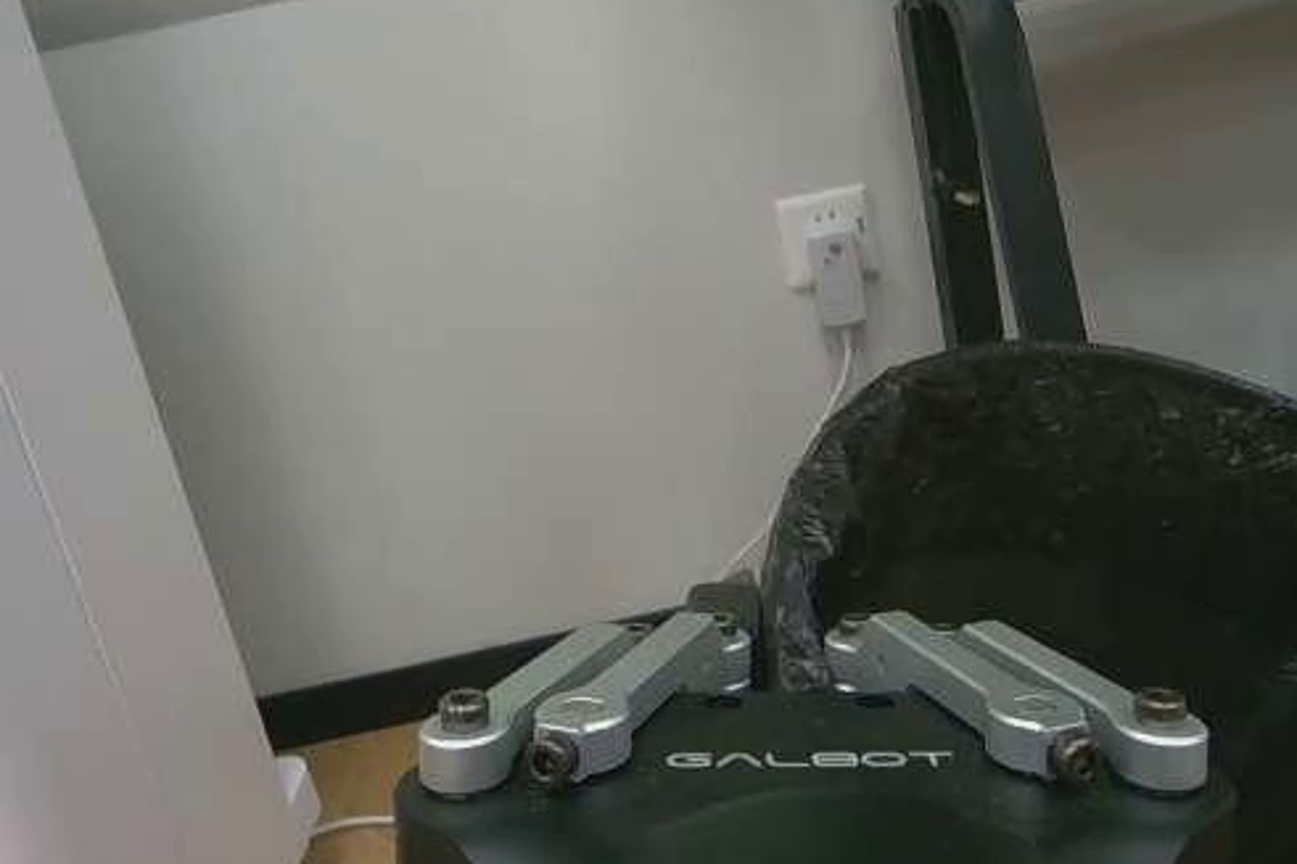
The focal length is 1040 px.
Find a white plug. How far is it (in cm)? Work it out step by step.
Location: (833, 244)
Endpoints: (832, 226), (840, 327)
Span in pixels = √((840 - 832)² + (327 - 226)²) = 101 px
True span ≈ 9.1 cm
Distance = focal length · true span / span in pixels = 1040 · 9.1 / 101 = 93.7 cm
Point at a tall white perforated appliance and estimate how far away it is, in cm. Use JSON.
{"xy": [93, 823], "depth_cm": 53.7}
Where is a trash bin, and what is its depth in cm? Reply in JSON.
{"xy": [1155, 513], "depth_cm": 28.8}
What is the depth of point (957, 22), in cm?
69.6
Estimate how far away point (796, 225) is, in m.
0.956
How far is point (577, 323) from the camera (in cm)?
97.0
